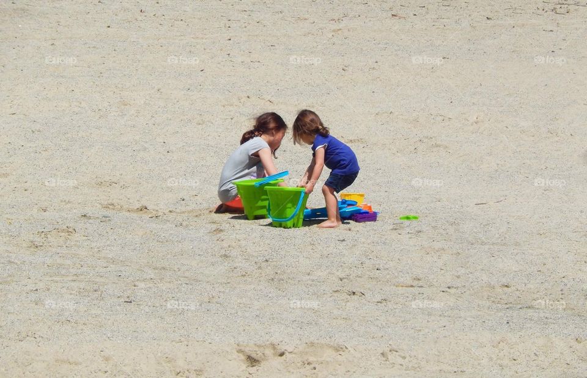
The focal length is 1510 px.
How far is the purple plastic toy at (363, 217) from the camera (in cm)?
1310.2
